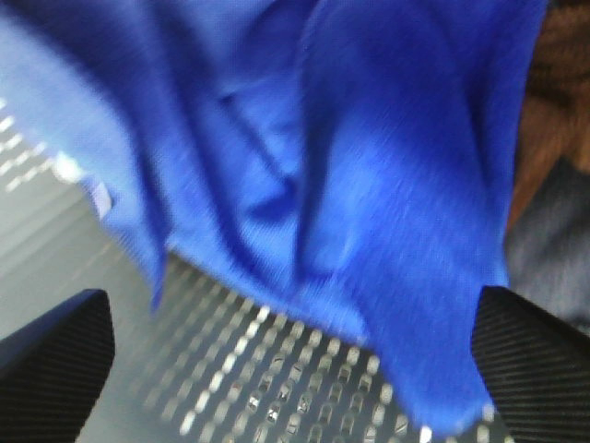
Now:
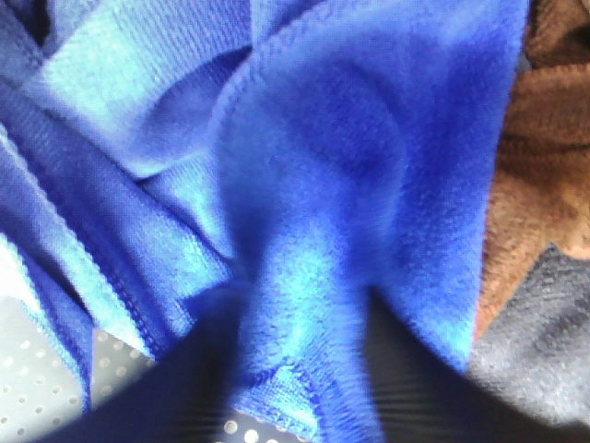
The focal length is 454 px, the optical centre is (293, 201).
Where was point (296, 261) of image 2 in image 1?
[349, 162]
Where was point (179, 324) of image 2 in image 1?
[241, 222]
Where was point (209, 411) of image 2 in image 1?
on the gripper
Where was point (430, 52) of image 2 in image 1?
out of view
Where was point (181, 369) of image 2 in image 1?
on the gripper
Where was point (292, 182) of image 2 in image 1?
[351, 94]
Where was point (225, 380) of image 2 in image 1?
on the gripper
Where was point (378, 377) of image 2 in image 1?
on the gripper
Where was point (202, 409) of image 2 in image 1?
on the gripper
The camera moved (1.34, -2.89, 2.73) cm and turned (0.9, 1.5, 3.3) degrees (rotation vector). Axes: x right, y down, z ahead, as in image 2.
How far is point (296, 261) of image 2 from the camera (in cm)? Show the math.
Same point in image 1: (349, 162)
Lens distortion: small
Without the rotation = (349, 162) rotated by (-0.9, -1.5, -3.3) degrees = (335, 166)
Shift in y = 166 - 261 = -95 px
Pixels from centre = 166 - 201 = -35 px
Depth = (focal length * move down - pixels from centre * move ahead) / shift = (454 * (-2.89) - (-35) * 2.73) / (-95) = (-1312.06 - (-95.55)) / (-95) = -1216.51 / (-95) = 12.8 cm
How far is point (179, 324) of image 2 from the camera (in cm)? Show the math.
Same point in image 1: (241, 222)
Lens distortion: small
Without the rotation = (241, 222) rotated by (-0.9, -1.5, -3.3) degrees = (230, 233)
Shift in y = 233 - 324 = -91 px
Pixels from centre = 233 - 201 = 32 px
Depth = (focal length * move down - pixels from centre * move ahead) / shift = (454 * (-2.89) - 32 * 2.73) / (-91) = (-1312.06 - 87.36) / (-91) = -1399.42 / (-91) = 15.4 cm
